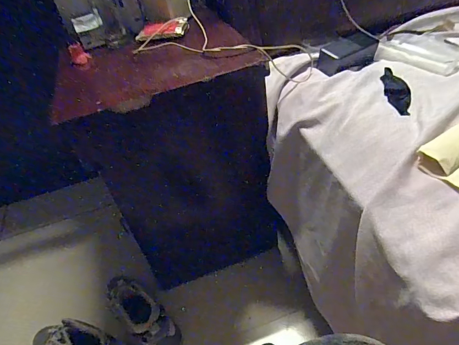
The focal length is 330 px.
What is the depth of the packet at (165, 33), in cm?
70.5
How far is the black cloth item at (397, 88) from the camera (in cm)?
59.2
